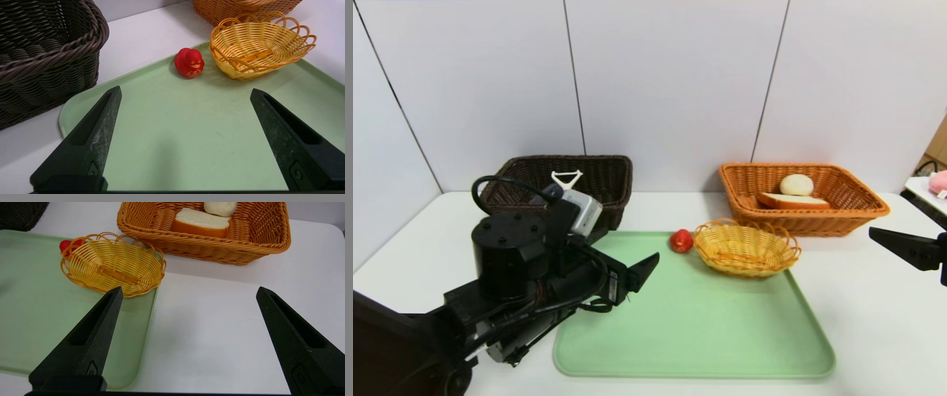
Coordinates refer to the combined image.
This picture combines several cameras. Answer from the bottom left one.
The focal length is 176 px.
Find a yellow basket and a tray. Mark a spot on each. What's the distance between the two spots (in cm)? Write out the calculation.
Yellow basket: pixel (113, 266), depth ≈ 33.7 cm
Tray: pixel (32, 314), depth ≈ 31.0 cm
Offset in the image plane ≈ 16.4 cm
Depth offset = 33.7 - 31.0 = 2.7 cm
Straight-line distance = sqrt(offset in the image plane^2 + depth offset^2) = sqrt(16.4^2 + 2.7^2) = 16.6 cm
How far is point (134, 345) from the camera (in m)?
0.292
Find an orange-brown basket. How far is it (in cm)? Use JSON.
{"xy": [215, 246], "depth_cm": 28.4}
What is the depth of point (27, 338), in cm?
29.3
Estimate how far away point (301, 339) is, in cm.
7.5
